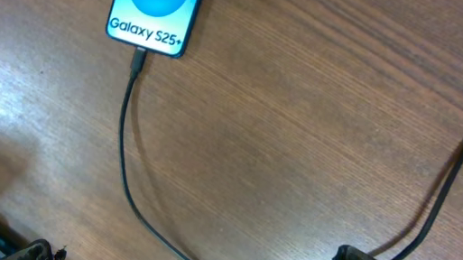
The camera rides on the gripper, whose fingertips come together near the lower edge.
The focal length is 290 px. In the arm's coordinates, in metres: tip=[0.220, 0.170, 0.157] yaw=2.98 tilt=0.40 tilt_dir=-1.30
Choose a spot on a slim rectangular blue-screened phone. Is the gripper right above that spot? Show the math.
Slim rectangular blue-screened phone: at (153, 12)
Where the gripper would land: (230, 177)
Error right in the image ≈ -0.065 m
Error up in the image ≈ 0.141 m
Image right, in the arm's axes = (cos(yaw), sin(yaw)) = (cos(2.98), sin(2.98)) = (-0.987, 0.161)
Image up, in the arm's axes = (-sin(yaw), cos(yaw)) = (-0.161, -0.987)
Move = error right × image right + error up × image up = -0.065 × (-0.987, 0.161) + 0.141 × (-0.161, -0.987) = (0.041, -0.150) m
New position = tip + move = (0.220, 0.170) + (0.041, -0.150) = (0.261, 0.020) m
Distance to move = √(0.041² + (-0.150)²) = 0.156 m
Lined up (within 0.02 m)? 0.156 ≥ 0.02, so no
